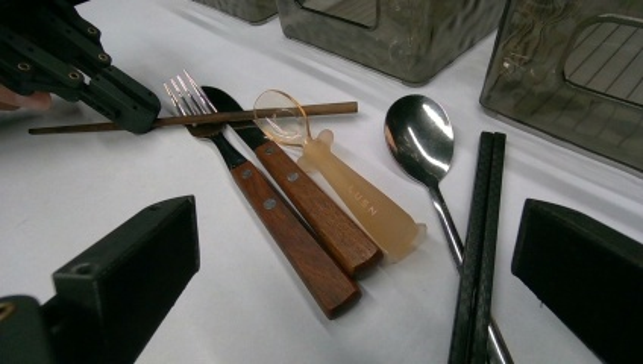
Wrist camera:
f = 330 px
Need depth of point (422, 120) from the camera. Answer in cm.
17.6

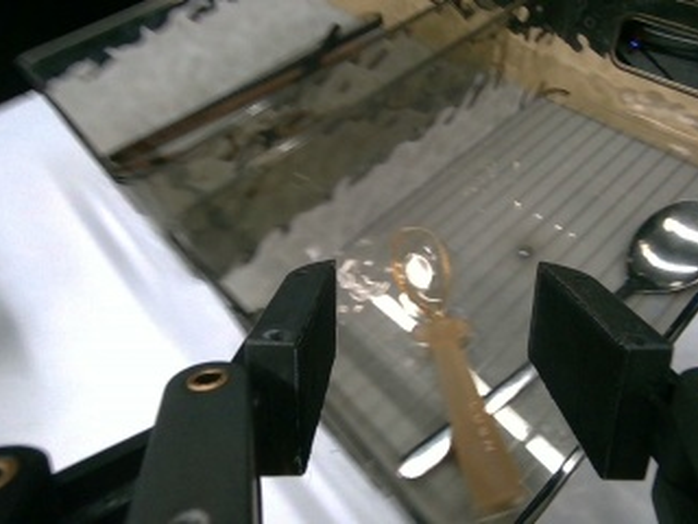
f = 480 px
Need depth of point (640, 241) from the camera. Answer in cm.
21.5

